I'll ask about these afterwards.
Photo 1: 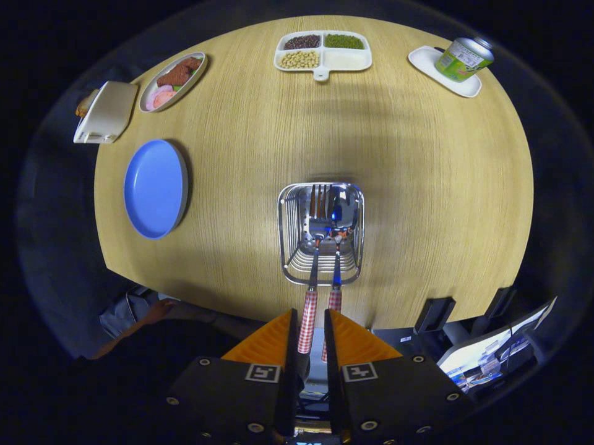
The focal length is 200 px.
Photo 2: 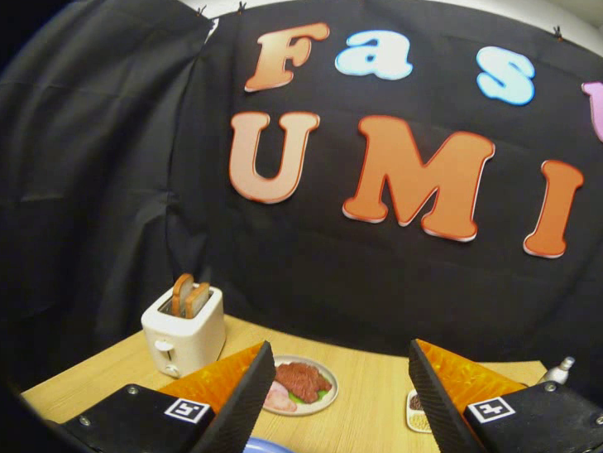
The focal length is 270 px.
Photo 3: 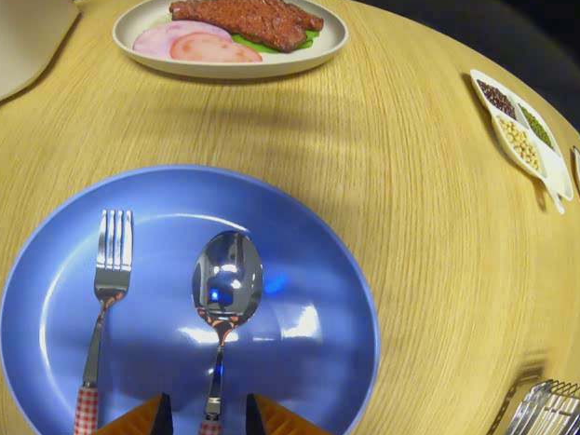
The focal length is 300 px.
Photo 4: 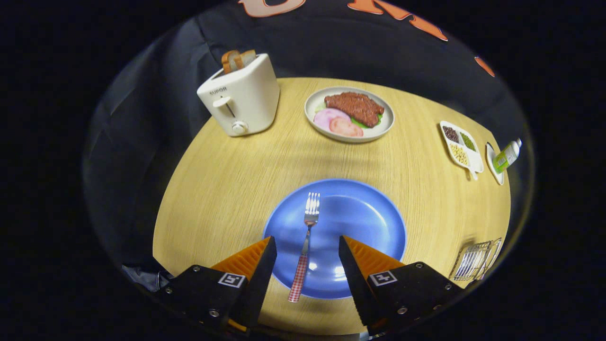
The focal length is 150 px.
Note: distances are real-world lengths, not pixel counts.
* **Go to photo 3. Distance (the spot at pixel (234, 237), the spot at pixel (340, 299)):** 3 inches.
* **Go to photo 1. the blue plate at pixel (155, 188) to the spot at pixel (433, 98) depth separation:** 5 inches.
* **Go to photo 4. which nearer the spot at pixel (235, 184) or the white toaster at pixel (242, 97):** The white toaster at pixel (242, 97).
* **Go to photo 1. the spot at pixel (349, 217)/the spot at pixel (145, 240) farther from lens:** The spot at pixel (145, 240).
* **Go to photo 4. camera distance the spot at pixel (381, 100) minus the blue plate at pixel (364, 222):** 4 inches.
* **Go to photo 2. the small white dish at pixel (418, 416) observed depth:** 14 inches.
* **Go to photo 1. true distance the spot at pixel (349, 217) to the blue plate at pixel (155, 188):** 14 inches.
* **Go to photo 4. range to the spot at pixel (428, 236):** 8 inches.
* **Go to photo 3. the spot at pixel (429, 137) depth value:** 9 inches.
